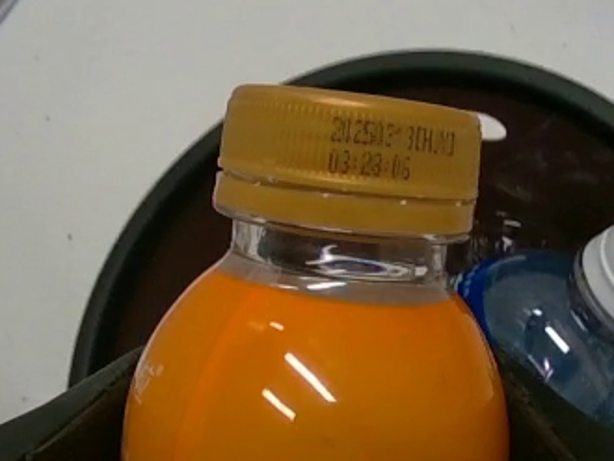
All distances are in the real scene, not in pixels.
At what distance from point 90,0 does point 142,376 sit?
0.570 m

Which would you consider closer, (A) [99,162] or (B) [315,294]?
(B) [315,294]

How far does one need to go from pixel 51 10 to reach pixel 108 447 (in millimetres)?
585

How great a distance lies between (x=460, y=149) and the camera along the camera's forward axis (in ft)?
0.353

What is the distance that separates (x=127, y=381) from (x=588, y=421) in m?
0.076

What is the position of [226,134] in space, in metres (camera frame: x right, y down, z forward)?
(-0.012, -0.014, 0.114)

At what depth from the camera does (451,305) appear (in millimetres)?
115

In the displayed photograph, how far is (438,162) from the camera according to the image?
0.105 metres

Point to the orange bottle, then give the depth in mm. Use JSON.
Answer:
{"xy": [311, 383], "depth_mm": 96}

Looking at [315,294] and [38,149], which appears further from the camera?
[38,149]

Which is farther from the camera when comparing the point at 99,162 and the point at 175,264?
the point at 99,162

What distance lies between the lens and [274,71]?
0.542m

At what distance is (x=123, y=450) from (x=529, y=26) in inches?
17.86

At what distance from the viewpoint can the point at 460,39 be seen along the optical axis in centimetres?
50.5

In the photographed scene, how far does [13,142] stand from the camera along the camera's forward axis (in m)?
0.596

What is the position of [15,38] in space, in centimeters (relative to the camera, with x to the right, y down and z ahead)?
(-24.2, -15.9, 63.2)

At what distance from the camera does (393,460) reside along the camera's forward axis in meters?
0.094

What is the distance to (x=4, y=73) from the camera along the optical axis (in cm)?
62.3
